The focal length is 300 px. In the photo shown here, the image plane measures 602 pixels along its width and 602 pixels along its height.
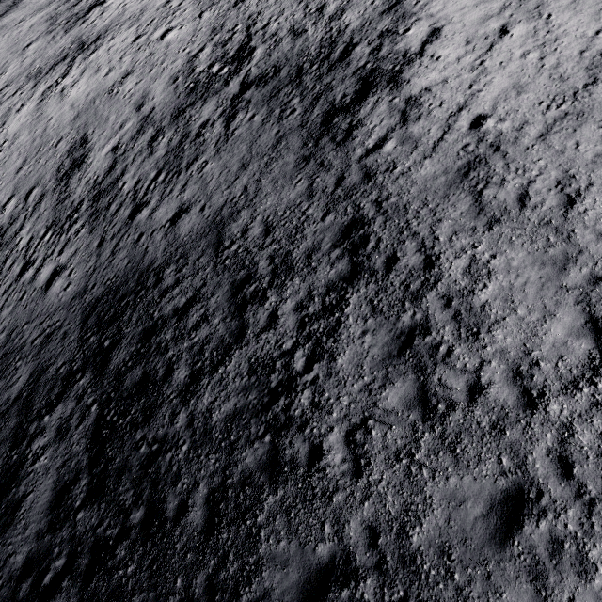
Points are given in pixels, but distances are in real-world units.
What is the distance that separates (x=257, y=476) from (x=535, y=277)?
8.86m

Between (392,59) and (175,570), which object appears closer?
(175,570)

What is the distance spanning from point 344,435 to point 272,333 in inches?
144

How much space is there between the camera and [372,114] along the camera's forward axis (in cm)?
1225

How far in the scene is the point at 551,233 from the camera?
26.6 ft

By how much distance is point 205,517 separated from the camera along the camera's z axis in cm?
795

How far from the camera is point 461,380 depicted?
722cm

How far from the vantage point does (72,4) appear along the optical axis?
3231cm

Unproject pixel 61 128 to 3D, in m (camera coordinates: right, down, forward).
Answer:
(-16.84, -12.14, 21.17)

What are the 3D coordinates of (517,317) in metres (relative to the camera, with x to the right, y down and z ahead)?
(5.34, 0.41, 7.42)

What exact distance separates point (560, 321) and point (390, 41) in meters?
14.6

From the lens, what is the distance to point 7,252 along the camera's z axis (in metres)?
18.1

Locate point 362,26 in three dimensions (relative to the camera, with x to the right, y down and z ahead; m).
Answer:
(3.14, -13.99, 15.36)

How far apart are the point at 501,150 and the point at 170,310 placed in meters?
12.7

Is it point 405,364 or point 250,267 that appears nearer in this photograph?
point 405,364

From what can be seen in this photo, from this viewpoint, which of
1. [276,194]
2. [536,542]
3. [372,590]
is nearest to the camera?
[536,542]

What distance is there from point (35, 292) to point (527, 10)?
26.3m

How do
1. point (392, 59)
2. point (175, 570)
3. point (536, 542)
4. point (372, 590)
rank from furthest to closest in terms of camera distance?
point (392, 59), point (175, 570), point (372, 590), point (536, 542)

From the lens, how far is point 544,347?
22.9 feet

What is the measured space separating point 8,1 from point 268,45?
2481 inches

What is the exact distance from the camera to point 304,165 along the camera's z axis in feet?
40.1

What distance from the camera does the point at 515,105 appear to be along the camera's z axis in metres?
10.4

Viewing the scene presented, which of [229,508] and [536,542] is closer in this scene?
[536,542]
